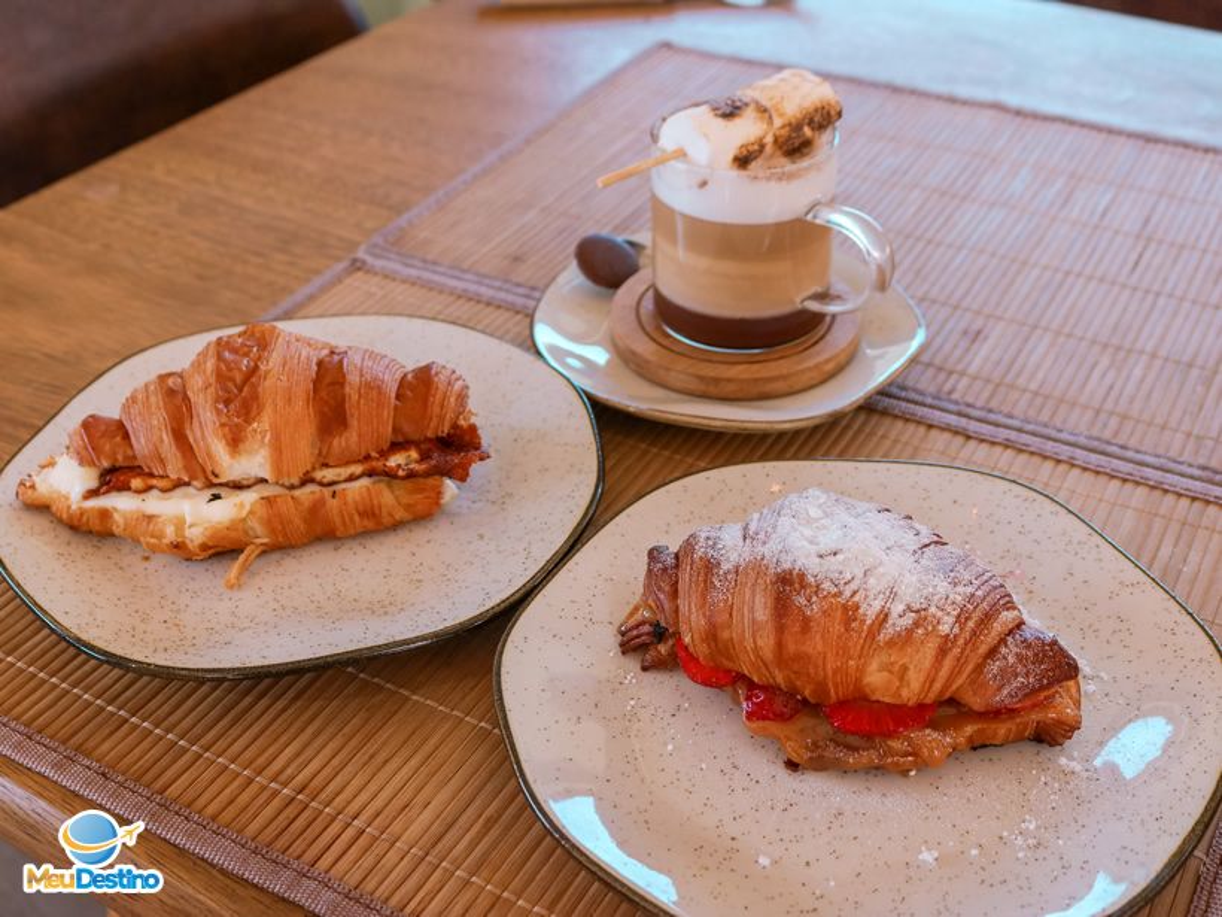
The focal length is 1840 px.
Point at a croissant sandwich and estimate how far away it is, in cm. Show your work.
Location: (263, 451)
Endpoints: (17, 491), (473, 419)
Span in pixels = sqrt((473 - 17)^2 + (491 - 419)^2) = 462 px
Physical span: about 16.1 cm
Depth = focal length * physical span / span in pixels = 1840 * 16.1 / 462 = 64.1 cm
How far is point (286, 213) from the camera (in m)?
0.88
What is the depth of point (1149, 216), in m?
0.84
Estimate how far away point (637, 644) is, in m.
0.60
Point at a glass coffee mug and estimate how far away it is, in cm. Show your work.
Location: (756, 249)
Endpoints: (654, 255), (890, 246)
Span in pixels = sqrt((890 - 654)^2 + (255 - 246)^2) = 236 px
Physical span: about 9.0 cm
Depth = focal length * physical span / span in pixels = 1840 * 9.0 / 236 = 70.2 cm
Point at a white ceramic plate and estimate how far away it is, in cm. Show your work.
Location: (638, 395)
Endpoints: (537, 348), (900, 369)
Span in pixels = sqrt((900 - 537)^2 + (369 - 348)^2) = 364 px
Physical span: about 14.5 cm
Depth = focal length * physical span / span in pixels = 1840 * 14.5 / 364 = 73.3 cm
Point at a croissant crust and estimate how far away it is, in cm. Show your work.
Location: (857, 628)
Endpoints: (647, 565), (1076, 691)
Span in pixels = sqrt((1076 - 647)^2 + (691 - 565)^2) = 447 px
Physical span: about 13.7 cm
Depth = focal length * physical span / span in pixels = 1840 * 13.7 / 447 = 56.4 cm
